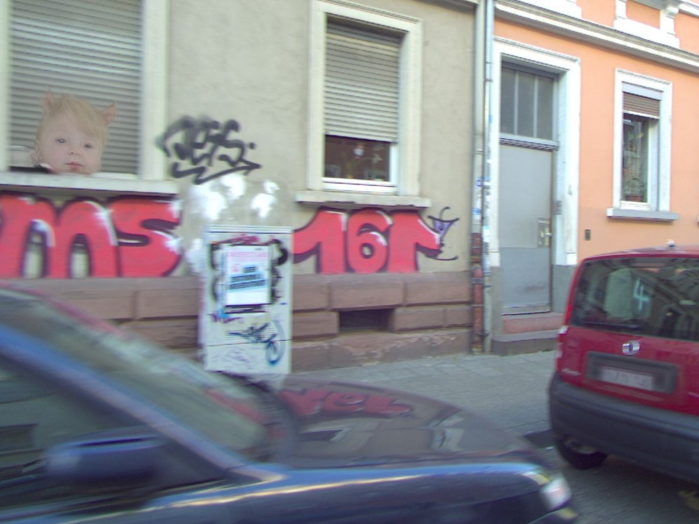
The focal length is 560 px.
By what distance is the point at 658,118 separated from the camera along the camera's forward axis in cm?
828

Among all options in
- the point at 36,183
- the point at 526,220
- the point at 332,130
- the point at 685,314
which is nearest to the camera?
the point at 685,314

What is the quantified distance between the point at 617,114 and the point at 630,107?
1.96 ft

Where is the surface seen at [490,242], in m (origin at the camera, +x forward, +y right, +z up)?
(7.00, 1.80, 0.23)

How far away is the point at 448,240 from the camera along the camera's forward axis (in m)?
6.70

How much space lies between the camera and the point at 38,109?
5552 mm

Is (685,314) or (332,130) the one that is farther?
(332,130)

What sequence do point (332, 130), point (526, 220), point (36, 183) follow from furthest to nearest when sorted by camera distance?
point (526, 220), point (332, 130), point (36, 183)

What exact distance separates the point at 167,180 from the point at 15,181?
113 centimetres

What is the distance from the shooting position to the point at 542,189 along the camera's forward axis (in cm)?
754

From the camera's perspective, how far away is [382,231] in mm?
6340

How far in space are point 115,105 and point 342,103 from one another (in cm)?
228

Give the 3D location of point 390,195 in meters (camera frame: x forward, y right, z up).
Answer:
(6.21, 0.47, 0.72)

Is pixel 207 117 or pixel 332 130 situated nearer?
pixel 207 117

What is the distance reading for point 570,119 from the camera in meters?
7.44

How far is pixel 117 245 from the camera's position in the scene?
521 centimetres

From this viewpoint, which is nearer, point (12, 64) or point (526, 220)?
point (12, 64)

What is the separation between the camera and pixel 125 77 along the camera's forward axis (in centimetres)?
532

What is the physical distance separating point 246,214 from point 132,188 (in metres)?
1.04

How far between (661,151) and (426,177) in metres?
4.46

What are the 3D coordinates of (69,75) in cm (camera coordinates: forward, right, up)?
(510, -241, 156)

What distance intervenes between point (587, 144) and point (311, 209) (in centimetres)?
424

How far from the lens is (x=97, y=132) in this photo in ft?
18.9
